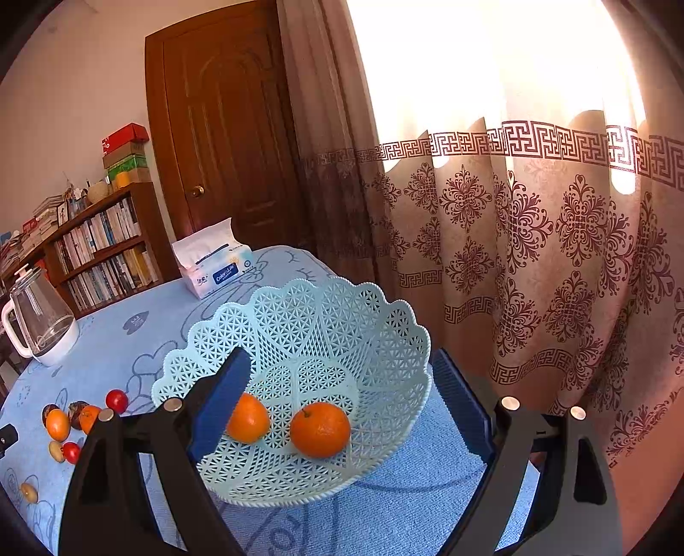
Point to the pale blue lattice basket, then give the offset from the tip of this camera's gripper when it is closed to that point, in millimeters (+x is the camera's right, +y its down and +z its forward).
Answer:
(385,342), offset (36, 14, 79)

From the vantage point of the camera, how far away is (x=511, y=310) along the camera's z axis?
0.353 meters

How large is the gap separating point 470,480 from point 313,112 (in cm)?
110.9

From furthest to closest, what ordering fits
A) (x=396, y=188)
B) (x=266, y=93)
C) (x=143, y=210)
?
(x=266, y=93) → (x=143, y=210) → (x=396, y=188)

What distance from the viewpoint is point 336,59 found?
0.769 meters

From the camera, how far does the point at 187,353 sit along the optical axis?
0.208 meters

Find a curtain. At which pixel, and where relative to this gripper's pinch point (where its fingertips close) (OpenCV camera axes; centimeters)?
(535,257), offset (27.3, -6.9, 16.4)

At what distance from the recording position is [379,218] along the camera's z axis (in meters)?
1.025

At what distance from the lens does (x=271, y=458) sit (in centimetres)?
15.3

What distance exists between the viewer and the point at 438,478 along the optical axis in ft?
0.392

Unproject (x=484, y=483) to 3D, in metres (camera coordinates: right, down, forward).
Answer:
(0.034, 0.047, 0.040)

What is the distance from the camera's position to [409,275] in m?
0.802

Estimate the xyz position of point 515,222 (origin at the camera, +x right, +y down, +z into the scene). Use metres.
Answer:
(0.244, -0.080, 0.300)

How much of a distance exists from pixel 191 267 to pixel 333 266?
79.2cm

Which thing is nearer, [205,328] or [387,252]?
[205,328]

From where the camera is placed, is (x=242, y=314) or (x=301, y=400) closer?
(x=301, y=400)

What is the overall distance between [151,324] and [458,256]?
62.0cm

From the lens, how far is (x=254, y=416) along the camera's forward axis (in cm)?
15.9

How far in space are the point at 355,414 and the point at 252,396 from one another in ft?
0.257
